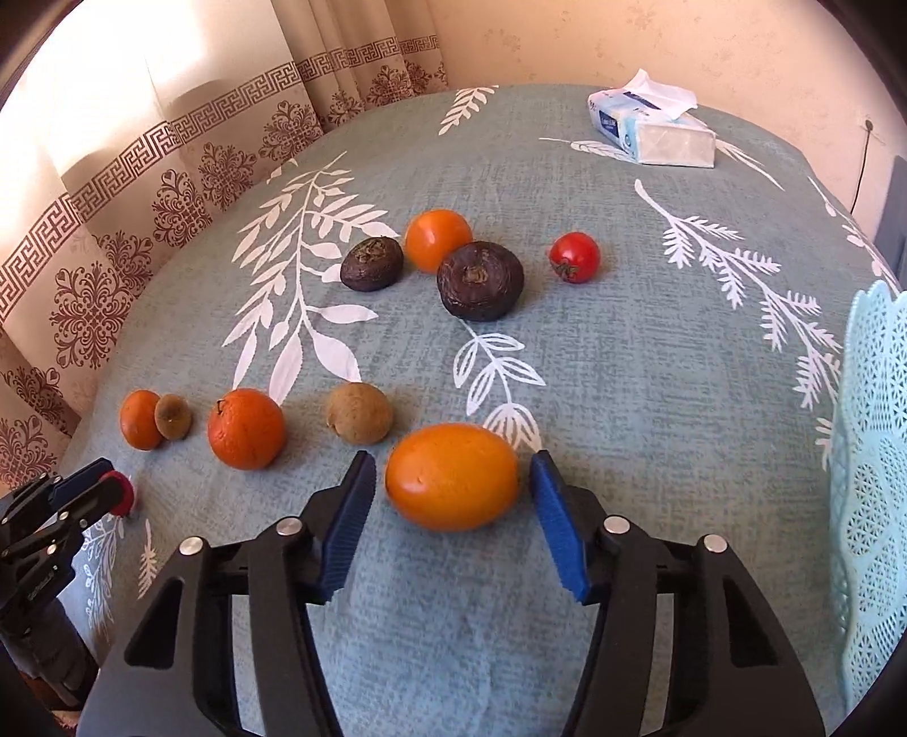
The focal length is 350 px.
The estimated width of the orange fruit located at (448, 477) is 1.6 inches.
The distance from the camera to the orange fruit located at (448, 477) is 3.9 inches.
